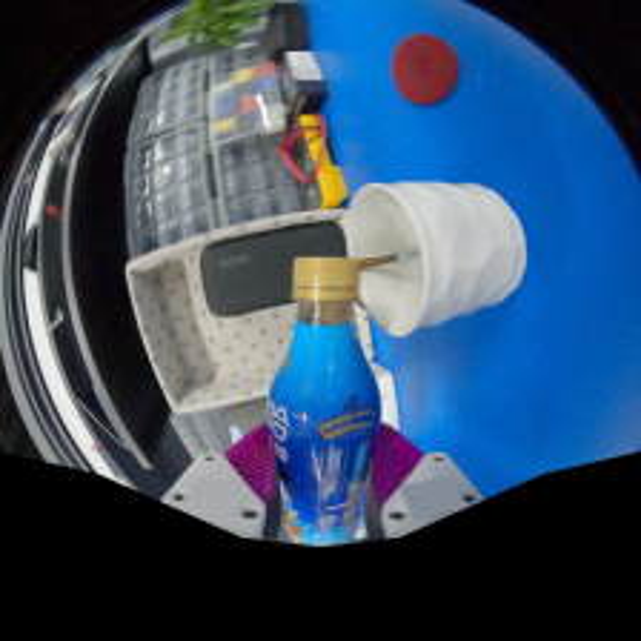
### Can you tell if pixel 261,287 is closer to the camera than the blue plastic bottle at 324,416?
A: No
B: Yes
A: No

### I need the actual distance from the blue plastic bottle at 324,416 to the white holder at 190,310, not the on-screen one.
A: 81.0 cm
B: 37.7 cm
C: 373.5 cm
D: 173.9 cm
B: 37.7 cm

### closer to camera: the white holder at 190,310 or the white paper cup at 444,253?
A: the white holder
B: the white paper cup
B: the white paper cup

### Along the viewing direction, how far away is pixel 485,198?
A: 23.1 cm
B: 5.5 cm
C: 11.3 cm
C: 11.3 cm

